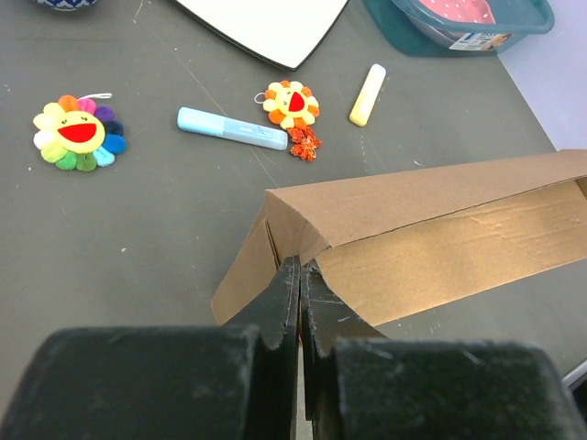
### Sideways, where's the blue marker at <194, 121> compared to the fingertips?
left 108 millimeters

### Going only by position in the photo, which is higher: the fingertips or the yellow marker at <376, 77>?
the yellow marker at <376, 77>

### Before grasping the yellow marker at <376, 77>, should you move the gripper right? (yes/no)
yes

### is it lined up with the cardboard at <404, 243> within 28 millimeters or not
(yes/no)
no

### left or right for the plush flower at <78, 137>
left

